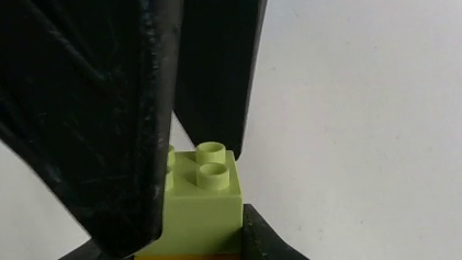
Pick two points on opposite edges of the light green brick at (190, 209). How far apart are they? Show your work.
True size ≈ 3.2 cm
Edges: (190, 151), (190, 253)
Size in the image = 253 - 151 = 102 px
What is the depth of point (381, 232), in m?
0.405
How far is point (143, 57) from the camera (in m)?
0.070
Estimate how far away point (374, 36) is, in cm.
49.2
